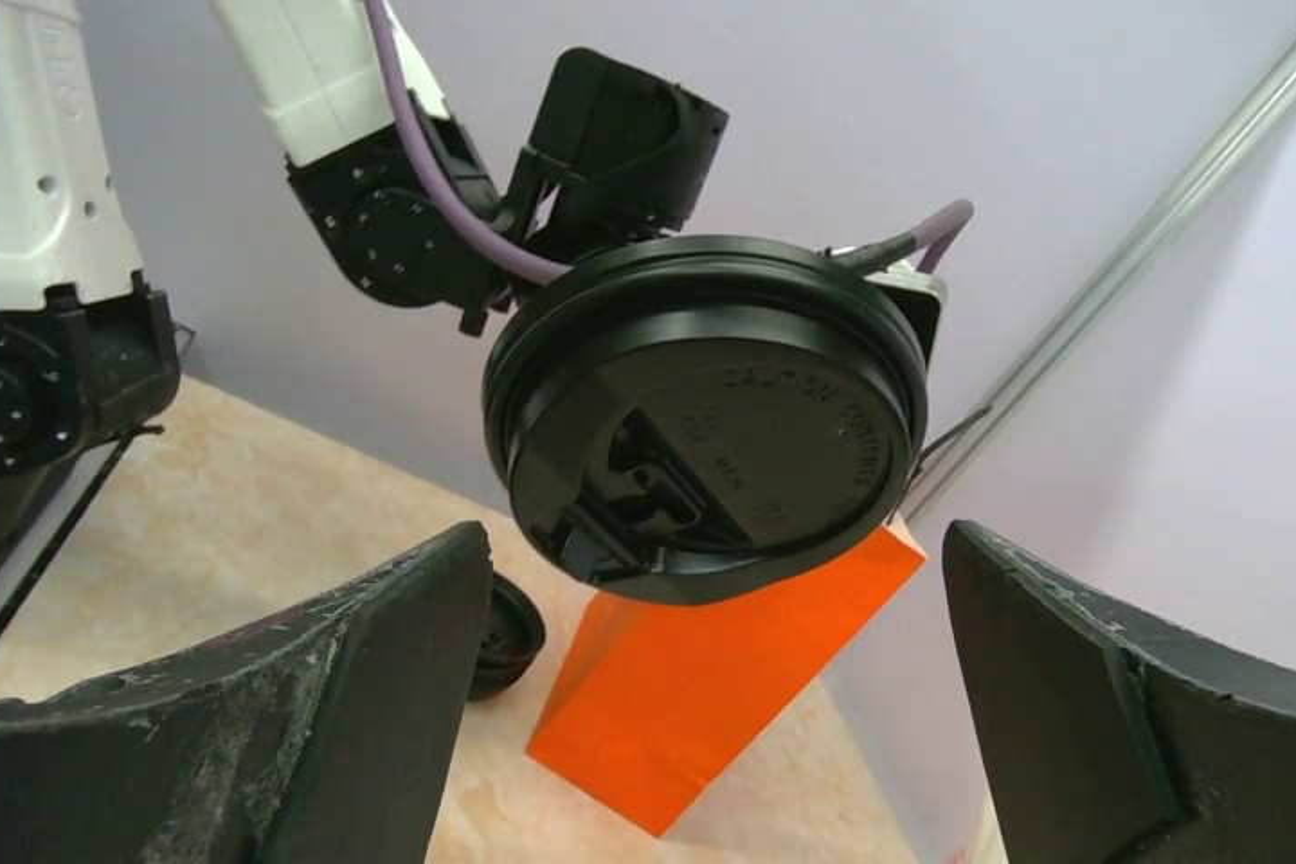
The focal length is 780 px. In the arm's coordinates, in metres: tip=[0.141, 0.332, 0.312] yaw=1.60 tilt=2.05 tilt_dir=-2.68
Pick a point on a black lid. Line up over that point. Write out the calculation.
Black lid: pixel (702, 413)
Spot straight below the gripper: (717, 544)
Error right in the image: about -0.019 m
Error up in the image: about -0.005 m (measured parallel to the ground, though from here the point appears above the landing spot)
Image right, in the arm's axes = (cos(yaw), sin(yaw)) = (cos(1.60), sin(1.60)) = (-0.029, 1.000)
Image up, in the arm's axes = (-sin(yaw), cos(yaw)) = (-1.000, -0.029)
Move = error right * image right + error up * image up = -0.019 * (-0.029, 1.000) + (-0.005) * (-1.000, -0.029) = (0.006, -0.019) m
New position = tip + move = (0.141, 0.332) + (0.006, -0.019) = (0.147, 0.313) m
Distance to move = sqrt(0.006^2 + (-0.019)^2) = 0.01992 m
Lined up before the move (within 0.02 m)? 0.01992 < 0.02, so yes
